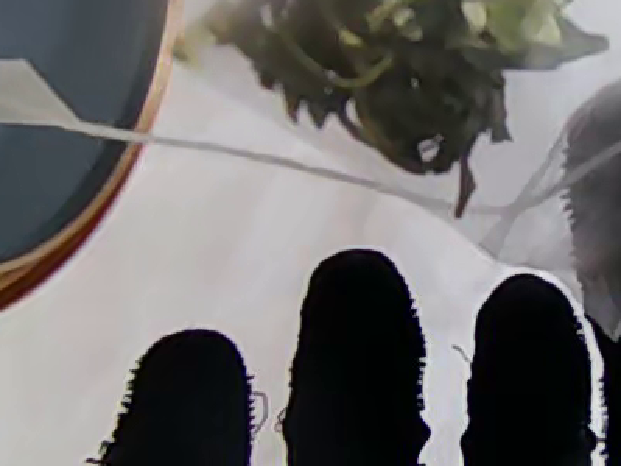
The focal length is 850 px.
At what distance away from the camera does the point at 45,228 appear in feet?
0.48

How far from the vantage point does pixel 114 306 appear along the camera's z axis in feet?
1.12

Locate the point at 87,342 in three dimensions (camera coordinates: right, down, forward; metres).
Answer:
(-0.077, 0.040, 0.338)

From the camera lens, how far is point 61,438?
323 mm

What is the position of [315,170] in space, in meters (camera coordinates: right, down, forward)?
(0.004, -0.025, 0.348)

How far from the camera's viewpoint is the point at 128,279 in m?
0.35

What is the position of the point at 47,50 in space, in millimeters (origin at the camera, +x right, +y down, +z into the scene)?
(-37, -27, 140)

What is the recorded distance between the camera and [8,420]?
1.096 feet

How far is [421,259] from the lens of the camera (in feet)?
1.05

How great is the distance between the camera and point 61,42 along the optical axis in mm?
143

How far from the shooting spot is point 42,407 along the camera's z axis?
1.088 ft

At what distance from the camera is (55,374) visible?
0.34 m
